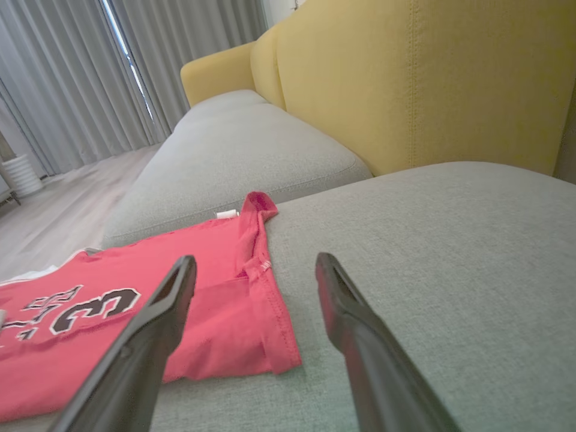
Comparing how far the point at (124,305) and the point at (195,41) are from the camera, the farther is the point at (195,41).
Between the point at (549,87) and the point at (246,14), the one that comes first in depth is the point at (549,87).
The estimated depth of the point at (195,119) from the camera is 153 cm.
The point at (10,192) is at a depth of 227 cm.
